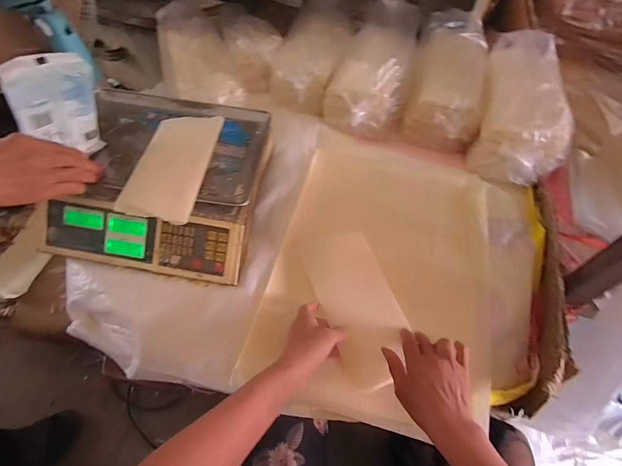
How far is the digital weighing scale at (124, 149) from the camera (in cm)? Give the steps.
Opposite edges: (45, 205), (244, 240)
Actual span ≈ 34.7 cm
Apparent span = √((244 − 45)² + (240 − 205)²) = 202 px
Focal length ≈ 340 px
Distance = focal length × actual span / apparent span = 340 × 34.7 / 202 = 58.4 cm
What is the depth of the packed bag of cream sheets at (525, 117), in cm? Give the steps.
Opposite edges: (545, 32), (510, 184)
Actual span ≈ 30.3 cm
Apparent span = √((545 − 510)² + (184 − 32)²) = 156 px
Distance = focal length × actual span / apparent span = 340 × 30.3 / 156 = 66.0 cm
